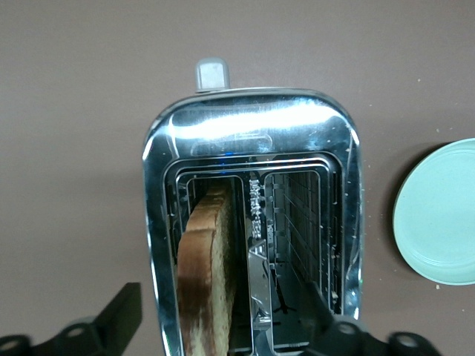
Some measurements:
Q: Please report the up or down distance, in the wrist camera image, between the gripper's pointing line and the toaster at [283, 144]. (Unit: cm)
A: up by 8.3
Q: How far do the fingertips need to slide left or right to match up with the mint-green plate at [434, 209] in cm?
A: right by 27.3
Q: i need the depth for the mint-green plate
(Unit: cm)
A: 38.5
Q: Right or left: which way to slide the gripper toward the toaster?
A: right
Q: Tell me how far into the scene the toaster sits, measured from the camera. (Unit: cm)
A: 18.6
